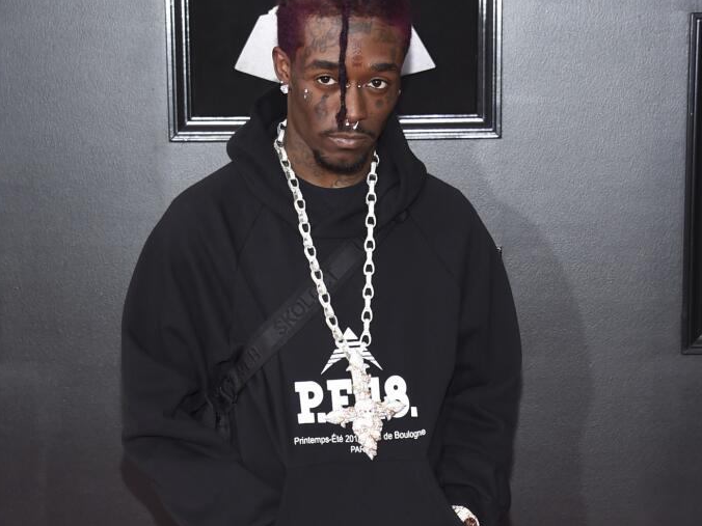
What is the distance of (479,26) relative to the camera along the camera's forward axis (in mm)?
2351

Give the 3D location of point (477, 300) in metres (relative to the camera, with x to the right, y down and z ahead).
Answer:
(0.21, 0.06, 1.59)

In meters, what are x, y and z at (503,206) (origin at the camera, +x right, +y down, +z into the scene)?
(0.38, -0.14, 2.42)

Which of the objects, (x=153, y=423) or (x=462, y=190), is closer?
(x=153, y=423)

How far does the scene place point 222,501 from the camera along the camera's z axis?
140cm

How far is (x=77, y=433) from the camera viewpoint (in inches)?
96.2

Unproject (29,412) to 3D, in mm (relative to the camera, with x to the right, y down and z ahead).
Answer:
(-821, 382, 2441)

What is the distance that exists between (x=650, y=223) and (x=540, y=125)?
38cm

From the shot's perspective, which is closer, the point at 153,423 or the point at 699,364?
the point at 153,423

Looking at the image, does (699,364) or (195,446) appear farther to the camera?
(699,364)

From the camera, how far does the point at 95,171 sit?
2.37 metres

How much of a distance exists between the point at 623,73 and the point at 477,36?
1.24ft

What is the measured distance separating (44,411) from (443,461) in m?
1.28

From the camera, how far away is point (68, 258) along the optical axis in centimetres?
240

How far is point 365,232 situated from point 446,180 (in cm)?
91

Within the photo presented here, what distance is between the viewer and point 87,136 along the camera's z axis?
2.36m

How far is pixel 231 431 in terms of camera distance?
59.0 inches

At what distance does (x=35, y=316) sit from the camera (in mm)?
2410

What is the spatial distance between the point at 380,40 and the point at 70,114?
1190 mm

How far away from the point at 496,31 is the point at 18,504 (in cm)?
171

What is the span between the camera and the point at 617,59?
238cm
